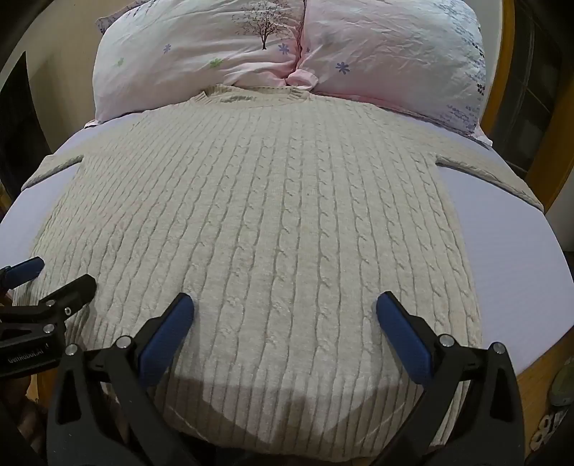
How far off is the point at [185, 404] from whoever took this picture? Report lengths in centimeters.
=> 7.5 cm
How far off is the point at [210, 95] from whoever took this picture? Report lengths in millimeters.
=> 310 mm
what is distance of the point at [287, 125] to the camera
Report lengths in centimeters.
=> 23.6 cm
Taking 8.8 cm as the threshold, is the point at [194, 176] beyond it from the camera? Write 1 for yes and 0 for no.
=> 1
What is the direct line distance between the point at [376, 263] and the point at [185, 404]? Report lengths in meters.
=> 0.129 m
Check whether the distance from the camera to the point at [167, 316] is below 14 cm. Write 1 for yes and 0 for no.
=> 1
